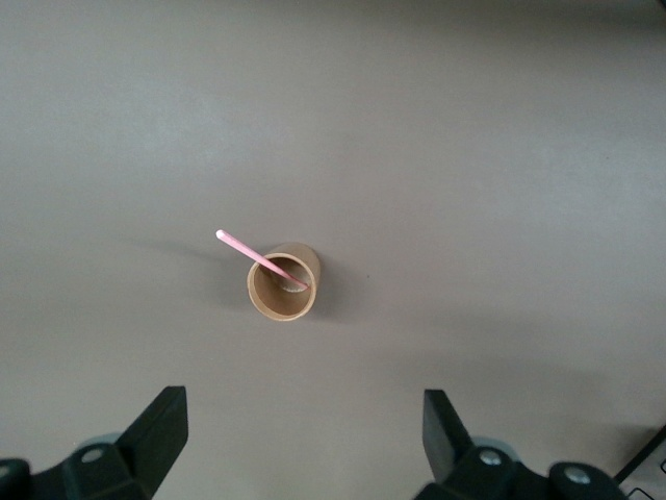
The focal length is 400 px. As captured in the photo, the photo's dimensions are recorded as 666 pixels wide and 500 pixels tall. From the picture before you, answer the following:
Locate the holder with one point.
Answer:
(284, 282)

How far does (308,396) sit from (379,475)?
0.176 meters

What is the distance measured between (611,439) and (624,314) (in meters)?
0.203

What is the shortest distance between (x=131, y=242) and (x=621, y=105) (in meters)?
0.725

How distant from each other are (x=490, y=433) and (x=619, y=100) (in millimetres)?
523

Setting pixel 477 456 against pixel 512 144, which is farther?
pixel 512 144

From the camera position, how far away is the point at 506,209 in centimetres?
57.6

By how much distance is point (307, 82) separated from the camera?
0.556 metres

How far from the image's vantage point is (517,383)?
0.615 metres

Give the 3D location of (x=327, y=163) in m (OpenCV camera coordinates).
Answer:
(-0.012, -0.125, 0.571)

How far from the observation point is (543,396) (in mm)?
617

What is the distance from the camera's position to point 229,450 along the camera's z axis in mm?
640

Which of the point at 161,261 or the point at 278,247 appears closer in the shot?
the point at 278,247

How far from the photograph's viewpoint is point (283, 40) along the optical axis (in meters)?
0.548

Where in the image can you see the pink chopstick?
[261, 259]

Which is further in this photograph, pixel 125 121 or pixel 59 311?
pixel 59 311

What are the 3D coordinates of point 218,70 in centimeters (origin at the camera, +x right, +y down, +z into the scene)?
(-16.3, -25.2, 55.6)

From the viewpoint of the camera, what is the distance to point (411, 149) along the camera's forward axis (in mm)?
567

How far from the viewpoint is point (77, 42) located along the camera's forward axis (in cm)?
55.4
